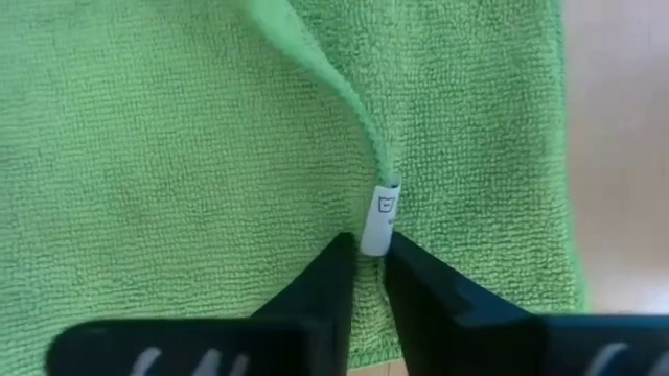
**How far is the small white care label displaced sideways from the gripper fingers? (in inches) Answer in a sentence.**
The side offset from the fingertips to the small white care label works out to 0.1 in right.

**how far away is the small white care label from the camera in this shot
(in inches) Answer in a sentence.**
The range from the camera to the small white care label is 3.6 in.

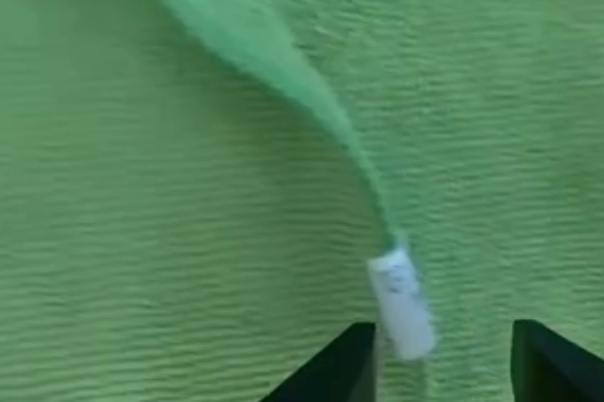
**How far is the small white tag displaced sideways from the gripper fingers? (in inches) Answer in a sentence.**
The side offset from the fingertips to the small white tag works out to 0.3 in left.

**how far away is the small white tag from the camera in this shot
(in inches) Answer in a sentence.**
The range from the camera to the small white tag is 4.4 in.

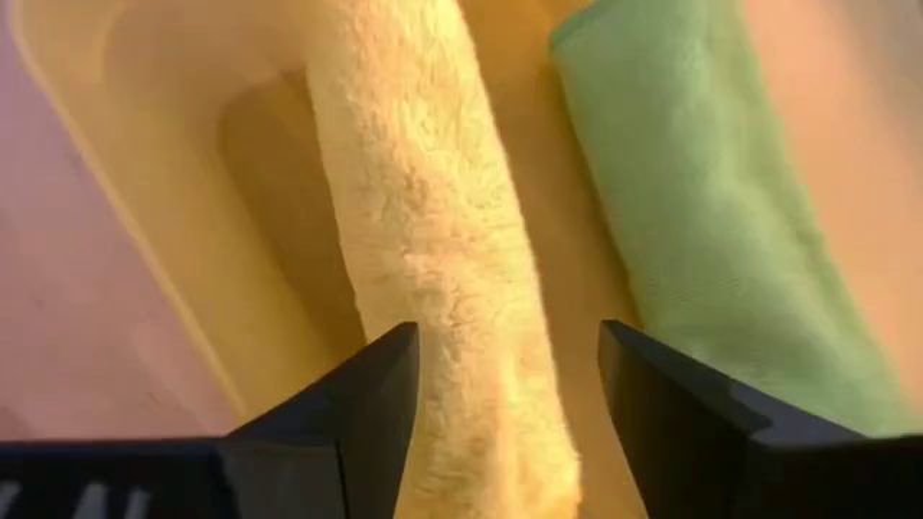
**How far is the basket at (137, 189) displaced sideways from the gripper fingers? (in inches) Answer in a sentence.**
The side offset from the fingertips to the basket at (137, 189) works out to 4.1 in left.

**how far away is the rolled yellow towel at (434, 245) from the camera in this shot
(in inches) Answer in a sentence.**
The range from the camera to the rolled yellow towel at (434, 245) is 4.5 in.

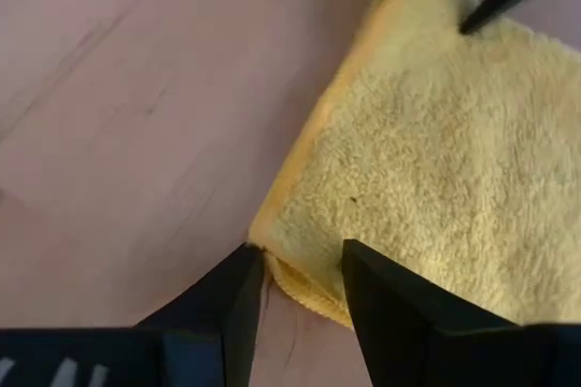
**How far is the yellow towel at (438, 183) displaced sideways from the gripper fingers? (in inches) Answer in a sentence.**
The side offset from the fingertips to the yellow towel at (438, 183) works out to 2.0 in right.

**how far away is the yellow towel at (438, 183) from the camera in this shot
(in inches) Answer in a sentence.**
The range from the camera to the yellow towel at (438, 183) is 4.9 in.

